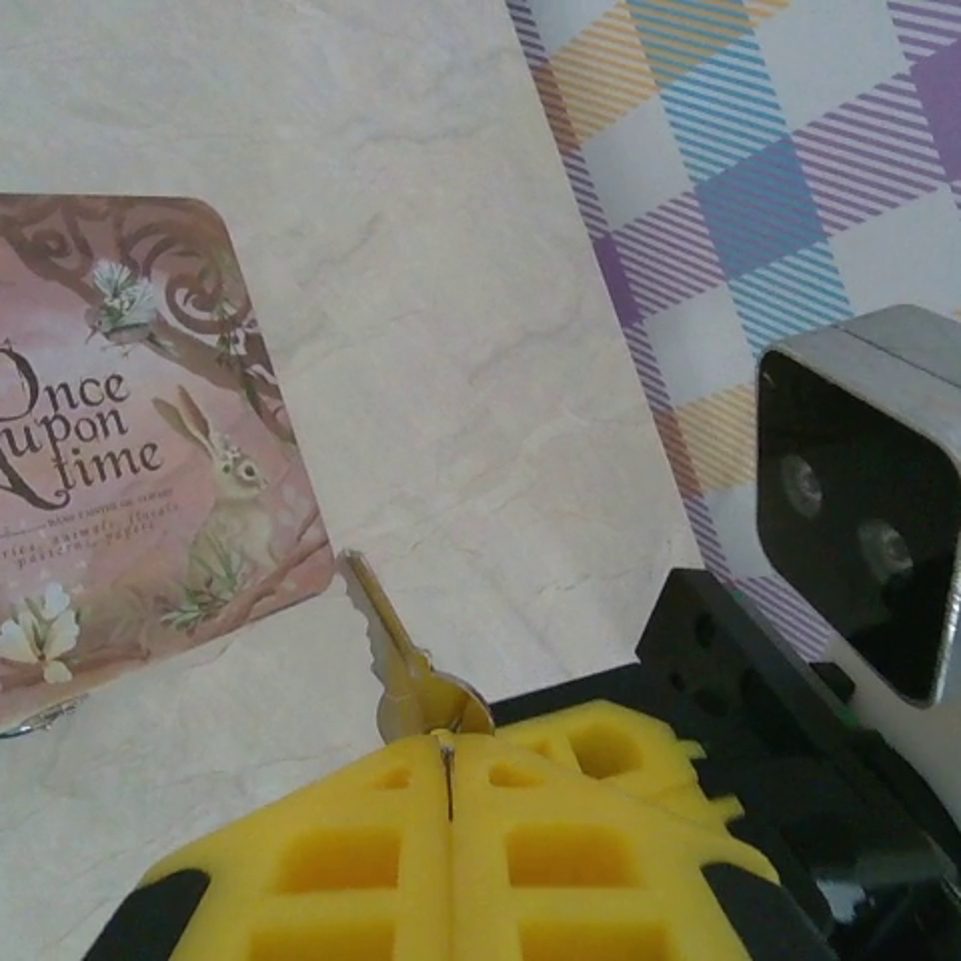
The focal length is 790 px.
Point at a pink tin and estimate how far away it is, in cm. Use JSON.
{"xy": [37, 443], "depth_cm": 27.1}
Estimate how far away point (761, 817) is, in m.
0.110
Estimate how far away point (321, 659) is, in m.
0.423
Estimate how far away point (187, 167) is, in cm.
43.6
